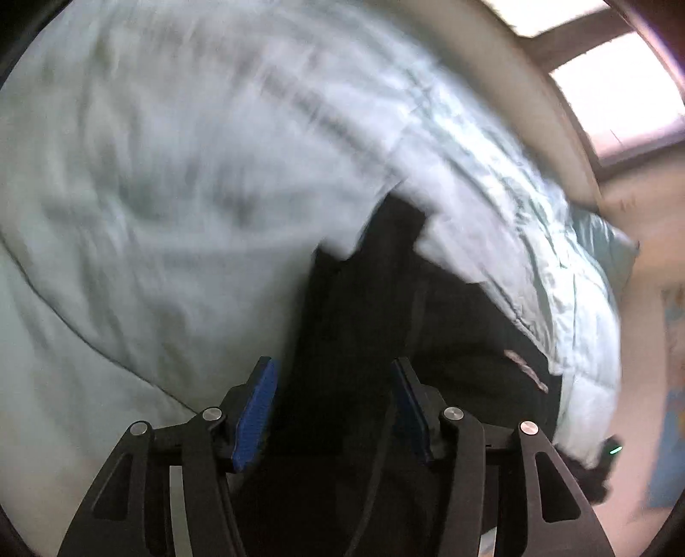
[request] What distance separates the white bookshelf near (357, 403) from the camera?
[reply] No white bookshelf visible.
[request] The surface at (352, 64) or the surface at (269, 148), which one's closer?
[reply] The surface at (269, 148).
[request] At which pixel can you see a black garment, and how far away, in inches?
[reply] (368, 309), 6.7 inches
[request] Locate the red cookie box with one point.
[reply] Not in frame.
